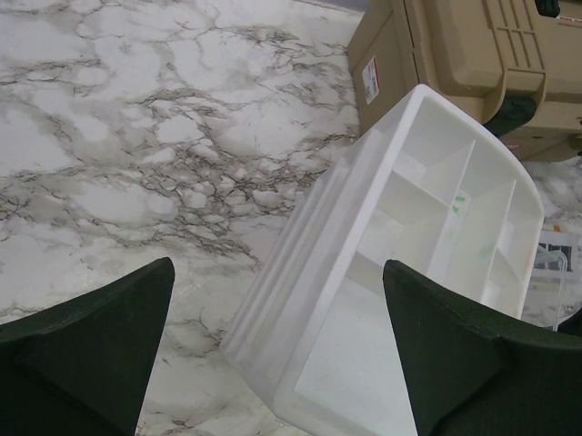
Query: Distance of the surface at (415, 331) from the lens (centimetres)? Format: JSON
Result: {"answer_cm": 11.3}
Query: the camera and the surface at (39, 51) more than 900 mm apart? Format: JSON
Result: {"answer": false}
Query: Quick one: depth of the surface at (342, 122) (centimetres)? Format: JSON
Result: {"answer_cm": 54.0}
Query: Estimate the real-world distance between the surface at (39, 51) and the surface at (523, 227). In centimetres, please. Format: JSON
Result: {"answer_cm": 57.4}
